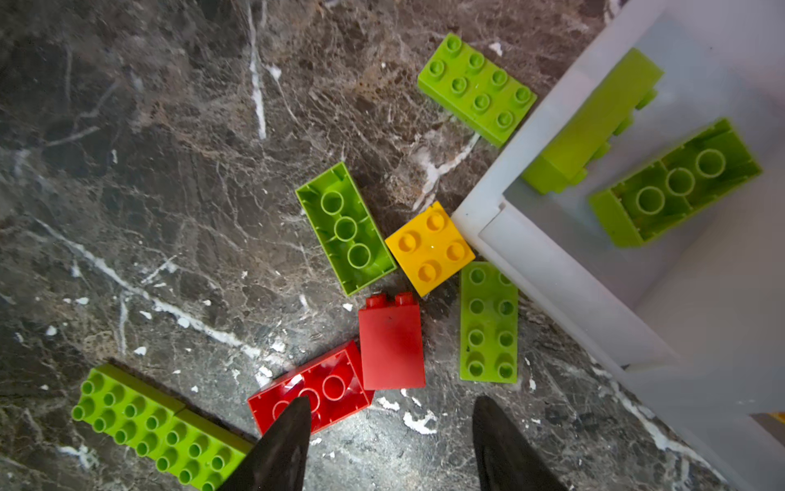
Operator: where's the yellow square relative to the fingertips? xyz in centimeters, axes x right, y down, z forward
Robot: (1.9, -5.3, 3.7)
